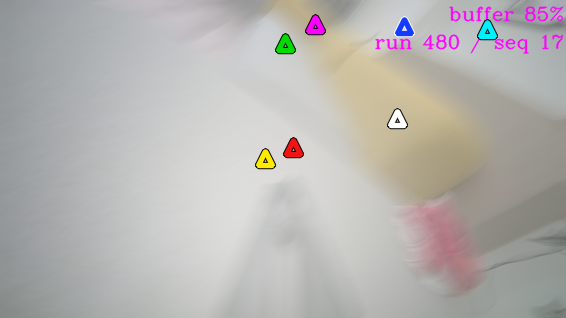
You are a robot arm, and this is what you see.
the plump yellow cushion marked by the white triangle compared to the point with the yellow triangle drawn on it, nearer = the point with the yellow triangle drawn on it
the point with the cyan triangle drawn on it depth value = 1.3 m
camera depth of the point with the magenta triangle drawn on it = 2.4 m
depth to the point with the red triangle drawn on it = 0.4 m
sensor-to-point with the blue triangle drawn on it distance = 1.7 m
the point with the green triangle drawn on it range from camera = 1.2 m
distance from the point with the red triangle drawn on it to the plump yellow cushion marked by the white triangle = 0.6 m
